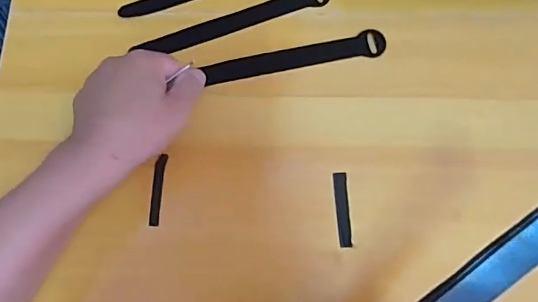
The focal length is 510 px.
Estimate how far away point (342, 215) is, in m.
0.417
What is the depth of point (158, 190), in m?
0.428
